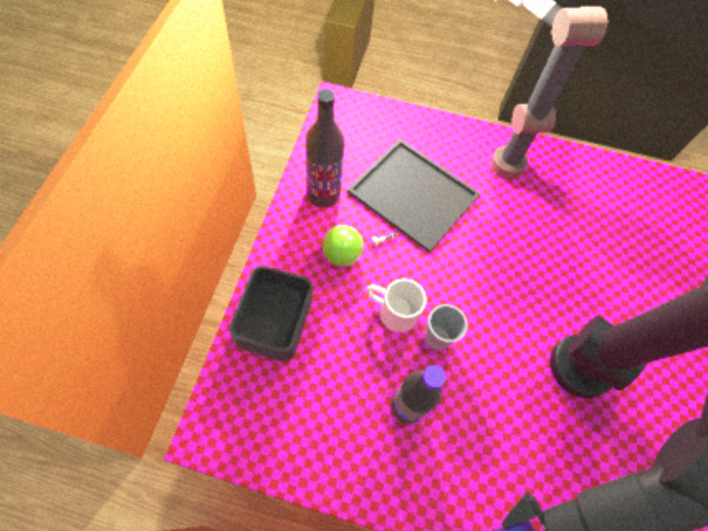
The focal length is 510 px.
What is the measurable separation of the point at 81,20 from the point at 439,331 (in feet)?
7.25

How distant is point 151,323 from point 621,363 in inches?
39.91

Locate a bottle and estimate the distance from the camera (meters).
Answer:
(417,394), 0.772 meters

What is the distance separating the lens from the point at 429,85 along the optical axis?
2152 mm

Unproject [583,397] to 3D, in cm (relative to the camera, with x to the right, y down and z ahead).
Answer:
(41.1, 23.6, 95.5)

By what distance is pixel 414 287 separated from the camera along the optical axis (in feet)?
3.13

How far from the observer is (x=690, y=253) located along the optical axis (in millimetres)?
1108

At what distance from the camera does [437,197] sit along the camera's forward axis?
1.12 m

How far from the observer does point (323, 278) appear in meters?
1.02

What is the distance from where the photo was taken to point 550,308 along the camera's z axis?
1032 mm

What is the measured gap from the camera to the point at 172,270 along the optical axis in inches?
50.87

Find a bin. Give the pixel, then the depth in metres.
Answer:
(272, 313), 0.983 metres

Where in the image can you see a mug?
(402, 301)

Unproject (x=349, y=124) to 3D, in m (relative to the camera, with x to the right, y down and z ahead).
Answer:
(-0.011, -0.336, 1.197)

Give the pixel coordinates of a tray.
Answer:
(414, 194)

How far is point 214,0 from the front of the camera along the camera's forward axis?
3.558 feet
